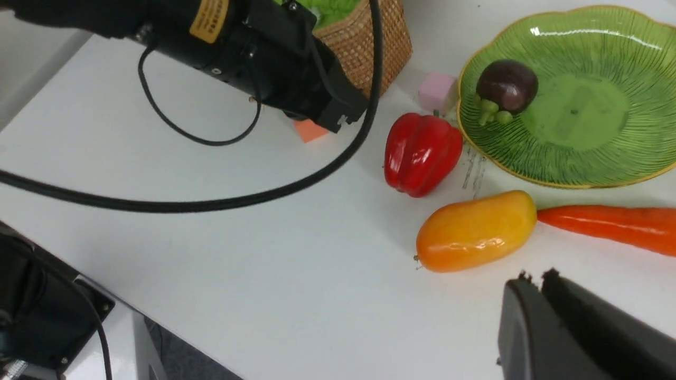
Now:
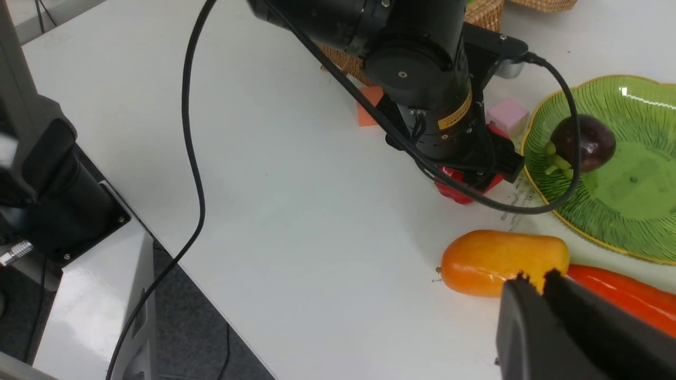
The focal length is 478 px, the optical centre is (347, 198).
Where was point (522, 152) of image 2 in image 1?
[459, 118]
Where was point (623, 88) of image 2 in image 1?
[534, 29]
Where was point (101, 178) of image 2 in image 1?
[75, 274]
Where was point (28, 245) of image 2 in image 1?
[22, 362]
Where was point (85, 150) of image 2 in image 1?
[52, 251]
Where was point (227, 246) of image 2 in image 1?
[213, 300]
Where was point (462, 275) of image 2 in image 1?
[439, 255]
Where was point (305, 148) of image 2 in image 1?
[260, 181]
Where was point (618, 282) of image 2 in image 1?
[587, 214]
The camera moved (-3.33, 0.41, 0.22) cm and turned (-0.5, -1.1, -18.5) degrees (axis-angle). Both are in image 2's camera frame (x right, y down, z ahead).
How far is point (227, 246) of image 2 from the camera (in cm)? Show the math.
In image 1: (213, 300)
Lens distortion: small
Without the rotation = (213, 300) rotated by (0.5, 1.1, 18.5) degrees = (198, 249)
Shift in x = 198 - 227 = -29 px
Pixels from centre = 198 - 347 = -149 px
Depth = (focal length * move right - pixels from centre * move ahead) / shift = (478 * (-3.33) - (-149) * 0.22) / (-29) = (-1591.74 - (-32.78)) / (-29) = -1558.96 / (-29) = 53.8 cm
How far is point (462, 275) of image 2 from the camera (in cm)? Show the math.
In image 1: (439, 255)
Lens distortion: small
Without the rotation = (439, 255) rotated by (0.5, 1.1, 18.5) degrees = (426, 279)
Shift in x = 426 - 462 = -36 px
Pixels from centre = 426 - 347 = 79 px
Depth = (focal length * move right - pixels from centre * move ahead) / shift = (478 * (-3.33) - 79 * 0.22) / (-36) = (-1591.74 - 17.38) / (-36) = -1609.12 / (-36) = 44.7 cm
